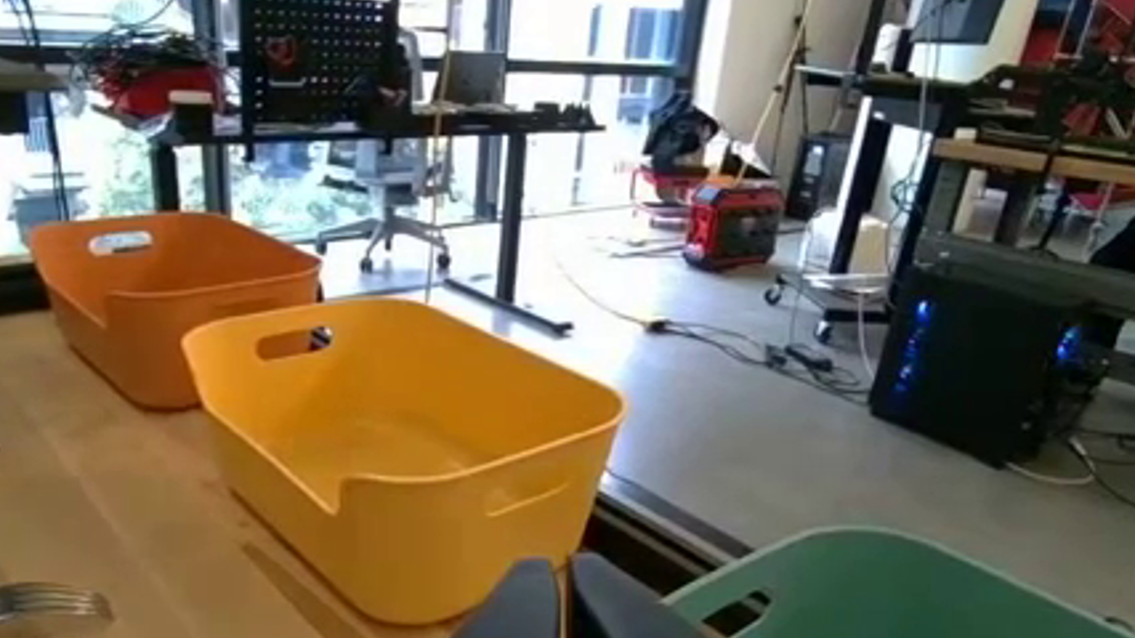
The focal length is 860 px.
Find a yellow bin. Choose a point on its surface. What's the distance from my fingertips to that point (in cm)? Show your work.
Where the fingertips would meet: pixel (560, 591), depth ≈ 10.9 cm
Yellow bin: pixel (413, 442), depth ≈ 49.8 cm
Ahead = object depth − fingertip depth = 49.8 − 10.9 = 38.9 cm
Right of the fingertips ≈ -4.8 cm
Down from the fingertips ≈ -2.0 cm
Total distance = √(ahead² + right² + down²) = √(38.9² + (-4.8)² + (-2.0)²) = 39.2 cm
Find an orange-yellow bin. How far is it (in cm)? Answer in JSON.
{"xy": [158, 272], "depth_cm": 67.9}
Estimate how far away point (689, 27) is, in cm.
515.4
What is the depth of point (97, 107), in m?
2.689
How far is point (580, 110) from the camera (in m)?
3.193
